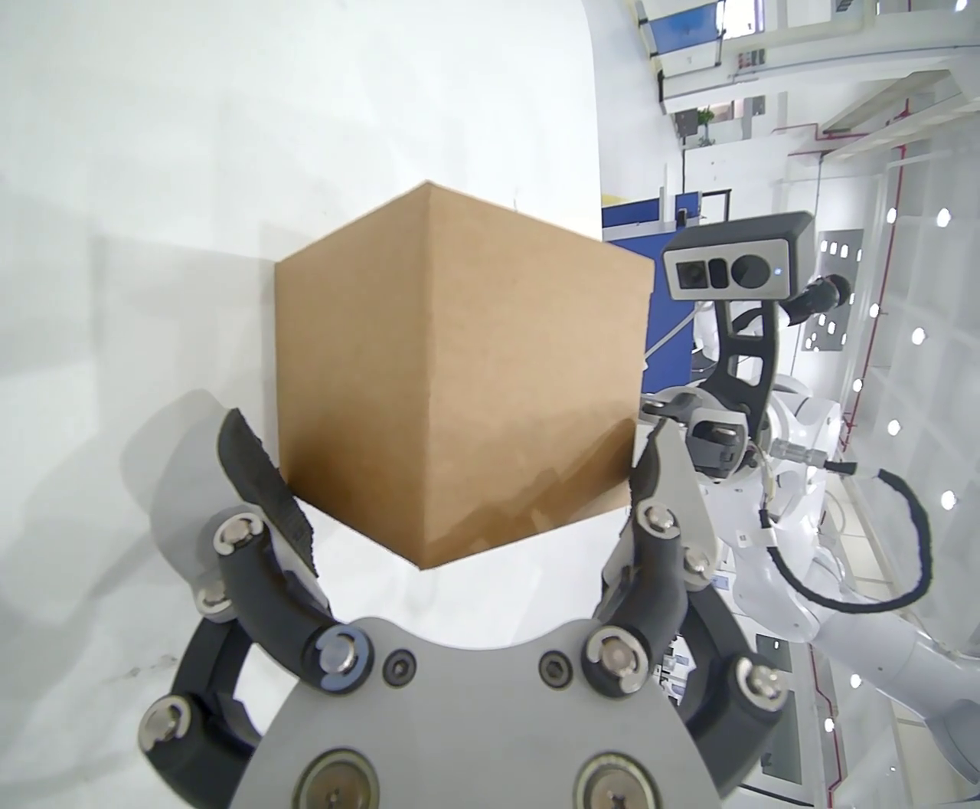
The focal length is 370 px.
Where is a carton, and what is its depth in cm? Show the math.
Location: (451, 370)
Opposite edges: (434, 566), (472, 197)
Span in pixels = √((472 − 434)² + (566 − 197)²) = 371 px
Physical span ≈ 8.7 cm
Depth = focal length × physical span / span in pixels = 370 × 8.7 / 371 = 8.7 cm
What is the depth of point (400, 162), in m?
0.172
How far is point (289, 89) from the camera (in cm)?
12.1
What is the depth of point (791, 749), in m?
4.464
